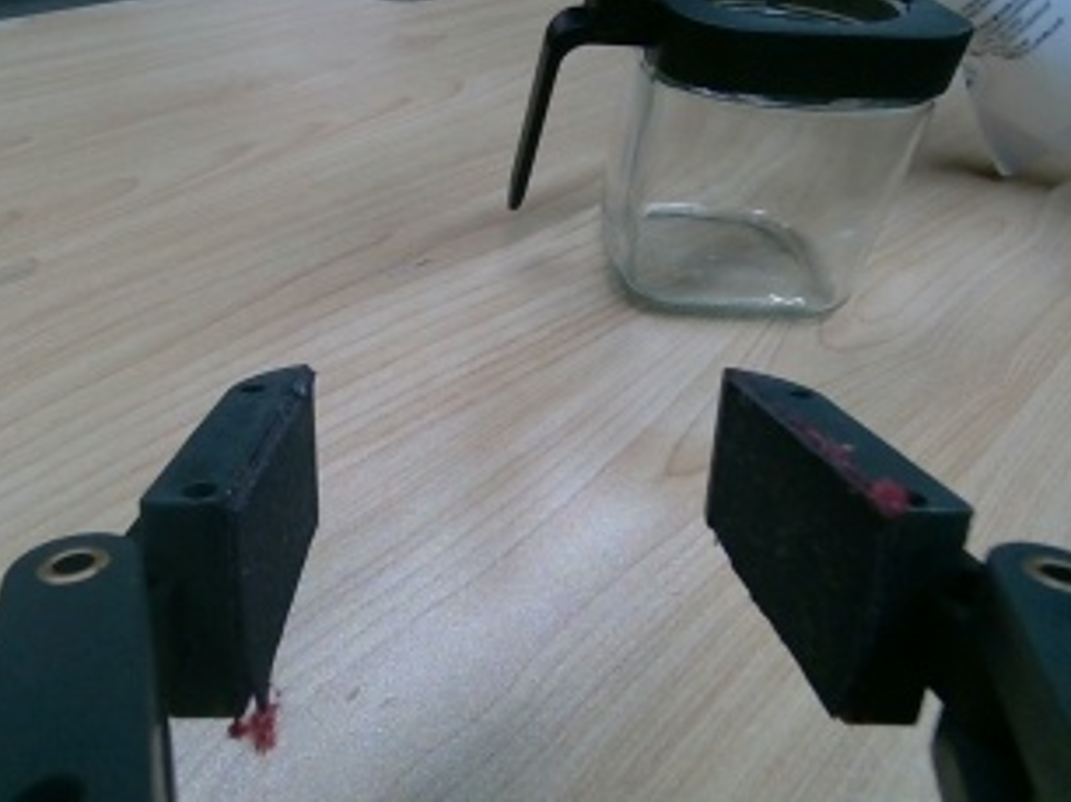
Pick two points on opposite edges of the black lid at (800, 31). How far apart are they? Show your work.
Physical size ≈ 7.1 cm
Edge pixels: (659, 31), (971, 31)
Apparent size = 971 - 659 = 312 px
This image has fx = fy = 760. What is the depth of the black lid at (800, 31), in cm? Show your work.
Depth = focal length · physical size / apparent size = 760 · 7.1 / 312 = 17.3 cm
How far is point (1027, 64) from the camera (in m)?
0.27
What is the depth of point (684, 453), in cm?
18.4
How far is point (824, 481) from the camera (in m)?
0.08
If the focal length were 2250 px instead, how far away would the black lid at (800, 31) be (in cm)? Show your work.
Depth = focal length · physical size / apparent size = 2250 · 7.1 / 312 = 51.2 cm
